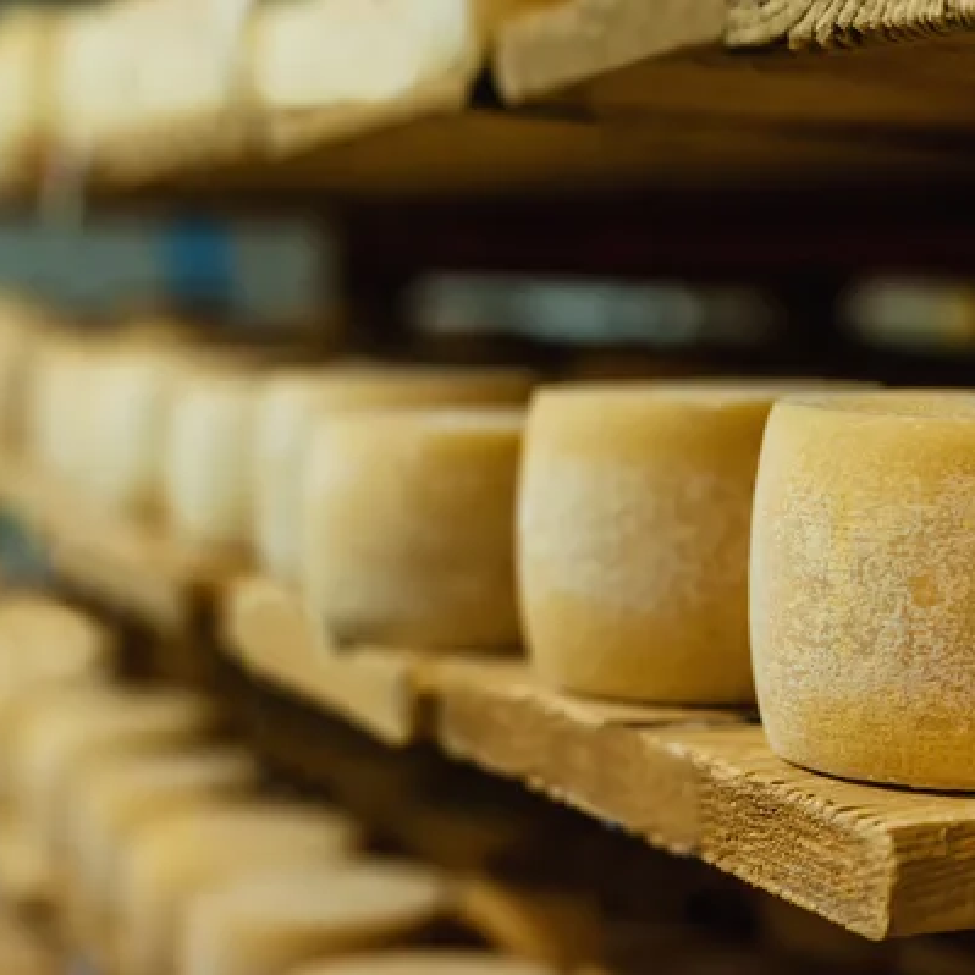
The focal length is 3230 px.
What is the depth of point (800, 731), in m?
1.39
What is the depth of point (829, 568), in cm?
136.6
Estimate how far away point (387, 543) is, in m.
1.76
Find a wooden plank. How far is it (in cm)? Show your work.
Pixel: (577, 748)
Endpoints: (441, 692), (700, 797)
Apparent span = sqrt((700 - 441)^2 + (797 - 692)^2) = 279 px
Real span ≈ 13.3 cm
Distance from the camera = focal length * real span / apparent span = 3230 * 13.3 / 279 = 154.0 cm
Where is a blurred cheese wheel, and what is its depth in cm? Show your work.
Pixel: (333, 399)
Endpoints: (255, 489), (519, 370)
Apparent span = sqrt((519 - 255)^2 + (489 - 370)^2) = 290 px
Real span ≈ 18.2 cm
Distance from the camera = focal length * real span / apparent span = 3230 * 18.2 / 290 = 202.7 cm
